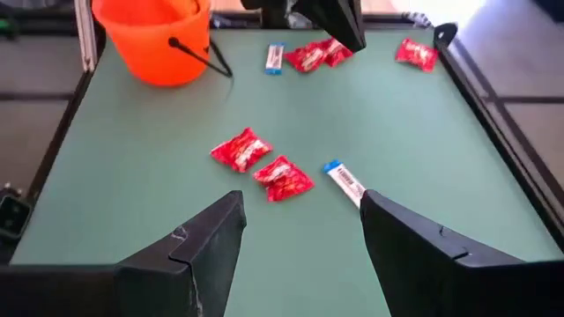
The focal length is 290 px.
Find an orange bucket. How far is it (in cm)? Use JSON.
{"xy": [137, 31], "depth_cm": 43.1}
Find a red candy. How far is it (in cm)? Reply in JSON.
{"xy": [280, 176], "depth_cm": 42.6}
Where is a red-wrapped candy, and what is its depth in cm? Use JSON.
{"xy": [416, 53], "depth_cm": 63.6}
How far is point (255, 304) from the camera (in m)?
0.34
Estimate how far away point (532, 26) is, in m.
2.62
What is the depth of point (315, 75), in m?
0.59
